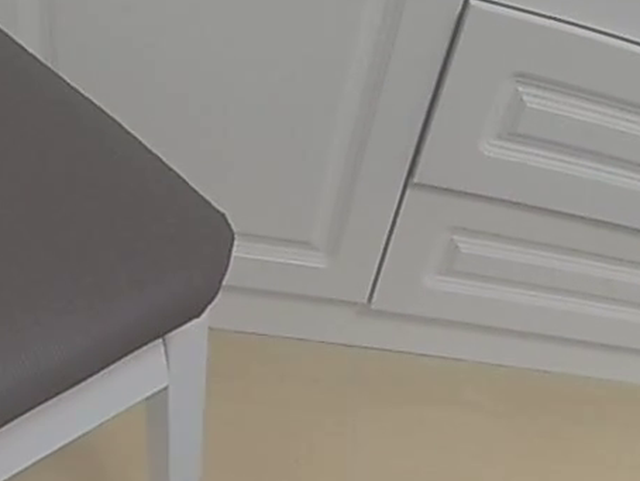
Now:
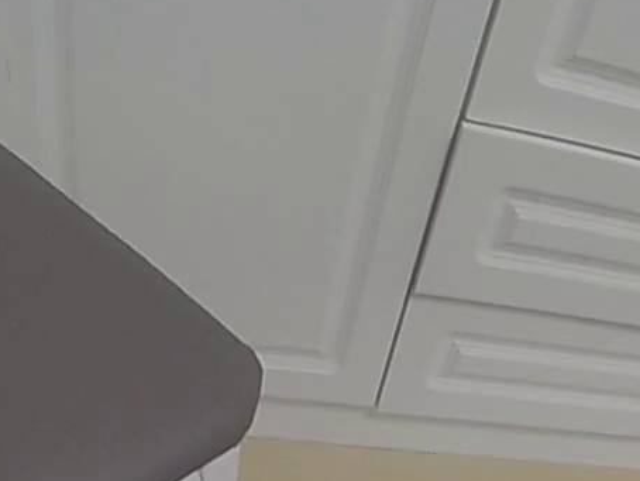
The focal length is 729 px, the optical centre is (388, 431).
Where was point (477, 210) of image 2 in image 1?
[482, 96]
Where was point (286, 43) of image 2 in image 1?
out of view
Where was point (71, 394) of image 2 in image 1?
[21, 252]
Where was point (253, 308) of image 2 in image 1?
[242, 193]
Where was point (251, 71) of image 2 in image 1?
out of view
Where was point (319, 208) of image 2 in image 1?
[314, 86]
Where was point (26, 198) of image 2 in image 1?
out of view
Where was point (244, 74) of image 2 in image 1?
out of view
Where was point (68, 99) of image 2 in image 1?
out of view
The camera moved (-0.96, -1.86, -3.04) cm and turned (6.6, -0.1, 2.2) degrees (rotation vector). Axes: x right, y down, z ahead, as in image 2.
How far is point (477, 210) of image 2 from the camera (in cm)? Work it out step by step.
In image 1: (482, 96)
Lens distortion: too large to triangulate
Estimated depth ≈ 65.5 cm
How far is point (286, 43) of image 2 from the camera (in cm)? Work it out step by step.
In image 1: out of view, so can't triangulate
Estimated depth ≈ 53.1 cm
